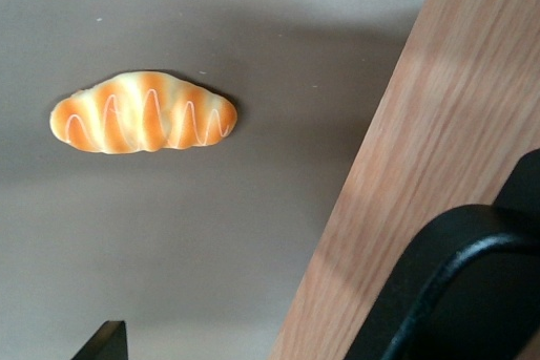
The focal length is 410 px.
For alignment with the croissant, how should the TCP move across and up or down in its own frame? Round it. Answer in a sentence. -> You'd go 8 cm to the left and 7 cm up.
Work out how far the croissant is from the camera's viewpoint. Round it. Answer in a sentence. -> I'd say 29 cm.
